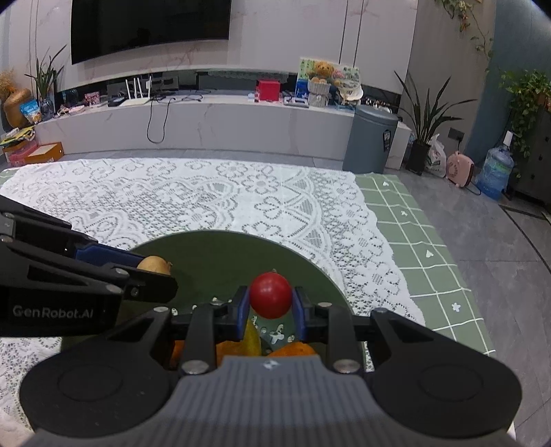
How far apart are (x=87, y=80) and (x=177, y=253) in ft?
6.893

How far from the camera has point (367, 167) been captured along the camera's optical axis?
1332 mm

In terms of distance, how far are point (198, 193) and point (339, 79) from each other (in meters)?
1.439

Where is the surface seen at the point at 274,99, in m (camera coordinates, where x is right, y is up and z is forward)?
(0.016, 0.799, 1.418)

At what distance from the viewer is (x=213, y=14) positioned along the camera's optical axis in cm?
108.5

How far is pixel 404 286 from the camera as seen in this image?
0.281 m

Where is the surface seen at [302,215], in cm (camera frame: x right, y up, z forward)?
(4.4, 2.4, 37.5)

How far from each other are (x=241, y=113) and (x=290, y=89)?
43.6cm

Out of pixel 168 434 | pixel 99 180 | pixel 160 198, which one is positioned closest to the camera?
pixel 168 434

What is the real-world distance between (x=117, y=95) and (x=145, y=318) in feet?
6.523

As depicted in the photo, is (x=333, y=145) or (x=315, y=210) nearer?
(x=315, y=210)

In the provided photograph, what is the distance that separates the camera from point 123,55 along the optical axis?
1.247 m

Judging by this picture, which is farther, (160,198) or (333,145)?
(333,145)

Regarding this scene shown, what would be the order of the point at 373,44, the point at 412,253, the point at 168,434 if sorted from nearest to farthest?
the point at 168,434 < the point at 412,253 < the point at 373,44

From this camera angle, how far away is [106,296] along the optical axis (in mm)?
78

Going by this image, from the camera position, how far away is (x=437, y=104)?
4.084ft

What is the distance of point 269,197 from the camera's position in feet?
1.328

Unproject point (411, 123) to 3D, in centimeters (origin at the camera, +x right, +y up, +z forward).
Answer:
(97.8, 75.8, 150.4)

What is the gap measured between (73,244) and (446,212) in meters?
1.608

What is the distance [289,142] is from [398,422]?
5.115 ft

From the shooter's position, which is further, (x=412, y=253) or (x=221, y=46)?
(x=221, y=46)

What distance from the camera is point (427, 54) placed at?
1.228m

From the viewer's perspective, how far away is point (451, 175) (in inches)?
61.42
